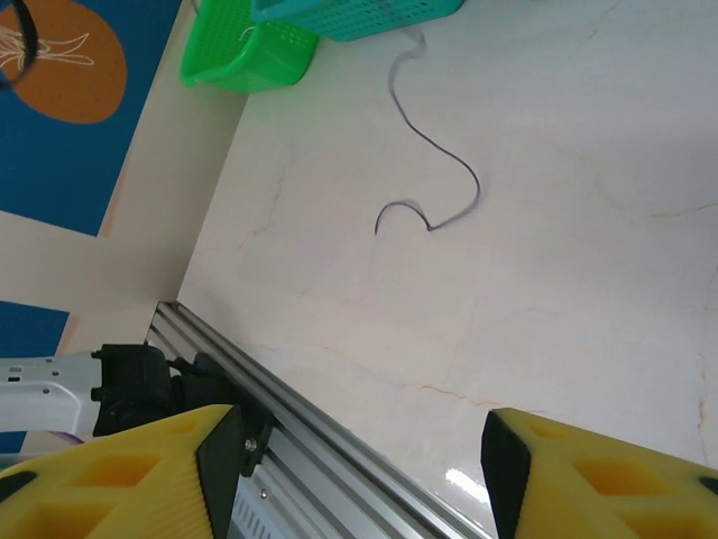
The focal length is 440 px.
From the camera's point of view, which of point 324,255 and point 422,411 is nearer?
point 422,411

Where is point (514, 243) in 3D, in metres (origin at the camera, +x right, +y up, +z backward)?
(0.112, 0.019, -0.314)

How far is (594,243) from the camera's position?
27.5 cm

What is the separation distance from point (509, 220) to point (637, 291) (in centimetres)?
9.9

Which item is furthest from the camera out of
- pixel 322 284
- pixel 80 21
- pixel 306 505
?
pixel 80 21

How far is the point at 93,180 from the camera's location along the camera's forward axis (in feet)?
2.141

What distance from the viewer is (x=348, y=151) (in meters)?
0.484

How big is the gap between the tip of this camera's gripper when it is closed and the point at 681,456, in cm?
21.2

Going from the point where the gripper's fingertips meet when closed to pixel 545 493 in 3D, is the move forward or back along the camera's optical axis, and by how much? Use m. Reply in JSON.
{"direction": "back", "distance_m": 0.029}

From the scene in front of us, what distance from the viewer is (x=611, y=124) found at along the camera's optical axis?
0.286 metres

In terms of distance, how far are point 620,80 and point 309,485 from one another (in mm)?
400

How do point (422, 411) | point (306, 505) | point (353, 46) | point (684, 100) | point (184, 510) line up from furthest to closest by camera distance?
point (353, 46)
point (306, 505)
point (422, 411)
point (684, 100)
point (184, 510)

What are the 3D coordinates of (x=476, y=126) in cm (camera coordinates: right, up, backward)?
(10.0, 11.9, -36.7)

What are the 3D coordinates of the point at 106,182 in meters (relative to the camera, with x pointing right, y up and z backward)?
(-0.381, 0.132, -0.664)

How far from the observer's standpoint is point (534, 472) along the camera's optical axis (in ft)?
0.224

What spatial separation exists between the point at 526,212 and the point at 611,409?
13.9cm

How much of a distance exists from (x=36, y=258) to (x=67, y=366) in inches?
12.58

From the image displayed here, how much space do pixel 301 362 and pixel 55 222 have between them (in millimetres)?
454

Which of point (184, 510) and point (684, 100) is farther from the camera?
point (684, 100)

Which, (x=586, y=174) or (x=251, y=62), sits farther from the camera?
(x=251, y=62)

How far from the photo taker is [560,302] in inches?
11.02

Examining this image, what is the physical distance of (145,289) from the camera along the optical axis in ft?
2.407

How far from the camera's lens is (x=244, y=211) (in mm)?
623

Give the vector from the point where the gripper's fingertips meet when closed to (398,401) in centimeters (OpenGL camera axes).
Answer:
(3.2, -7.1, -25.5)

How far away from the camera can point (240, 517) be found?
451mm

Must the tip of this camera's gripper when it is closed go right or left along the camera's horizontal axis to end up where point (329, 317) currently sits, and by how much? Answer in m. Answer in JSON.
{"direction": "left", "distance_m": 0.029}

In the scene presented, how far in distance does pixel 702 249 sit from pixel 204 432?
0.267 metres
